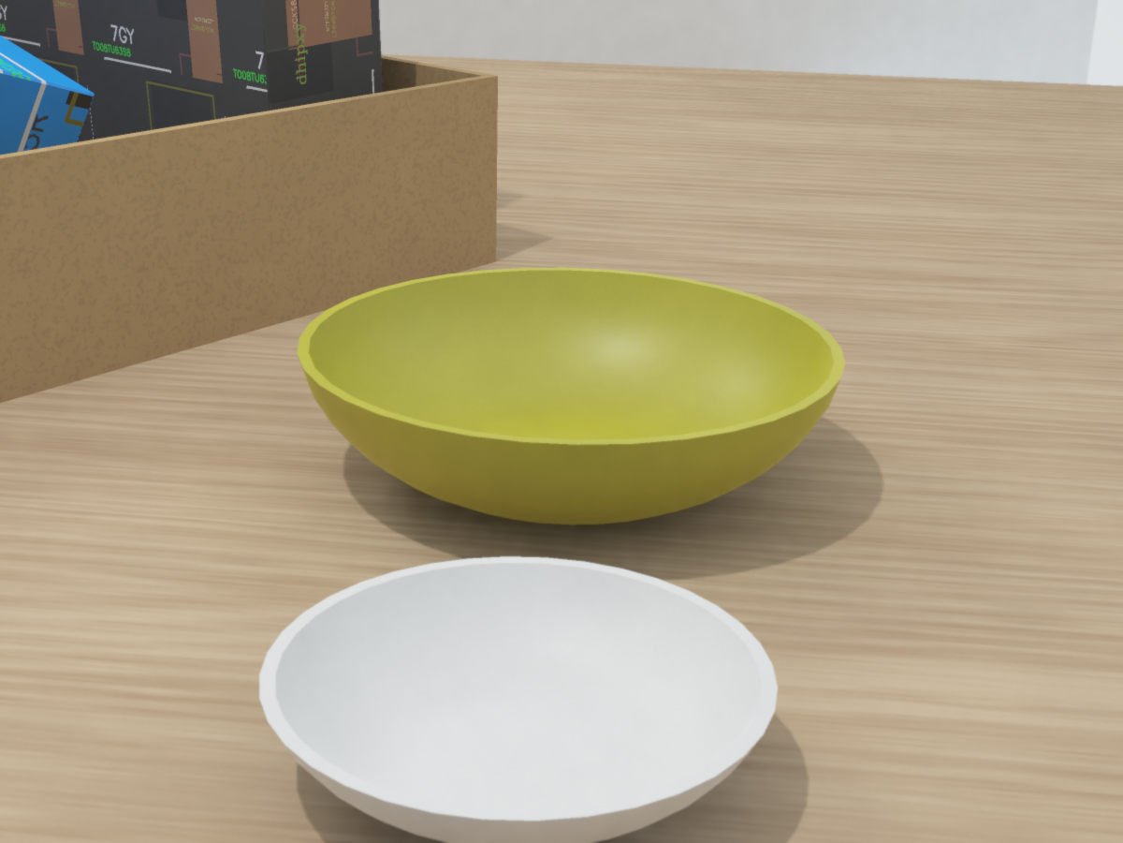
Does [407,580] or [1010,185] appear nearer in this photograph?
[407,580]

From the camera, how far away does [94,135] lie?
2.249 ft

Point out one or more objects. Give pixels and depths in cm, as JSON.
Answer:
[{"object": "bowl", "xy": [570, 387], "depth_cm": 51.1}]

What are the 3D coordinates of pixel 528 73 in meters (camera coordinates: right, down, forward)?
(-0.022, -0.231, 1.100)

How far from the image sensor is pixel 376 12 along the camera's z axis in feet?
2.084

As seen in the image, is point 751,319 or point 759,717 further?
point 751,319

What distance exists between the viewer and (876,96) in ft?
3.444

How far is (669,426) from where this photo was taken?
0.494 meters

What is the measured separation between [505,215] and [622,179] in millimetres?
96

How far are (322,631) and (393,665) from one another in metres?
0.018

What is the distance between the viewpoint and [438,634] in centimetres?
35.8

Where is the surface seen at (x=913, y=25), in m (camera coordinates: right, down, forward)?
(1.104, -1.238, 5.179)

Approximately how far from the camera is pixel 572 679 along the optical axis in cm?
35.3

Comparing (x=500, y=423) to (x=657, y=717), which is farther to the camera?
(x=500, y=423)

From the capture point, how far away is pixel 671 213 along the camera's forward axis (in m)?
0.755

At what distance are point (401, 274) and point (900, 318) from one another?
189 millimetres

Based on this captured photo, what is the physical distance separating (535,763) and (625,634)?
0.142 feet

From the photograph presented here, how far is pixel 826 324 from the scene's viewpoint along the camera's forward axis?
60.5cm
